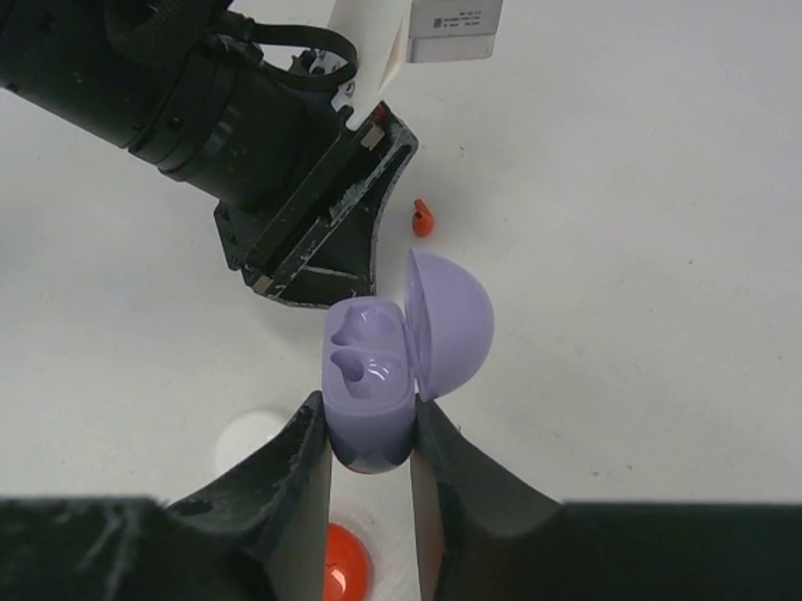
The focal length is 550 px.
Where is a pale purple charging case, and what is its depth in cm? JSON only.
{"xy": [378, 354], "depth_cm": 12.5}
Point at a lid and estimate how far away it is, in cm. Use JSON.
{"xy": [450, 315], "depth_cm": 11.3}
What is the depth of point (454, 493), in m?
0.082
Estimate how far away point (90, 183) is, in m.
0.442
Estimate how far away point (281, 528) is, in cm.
6.4
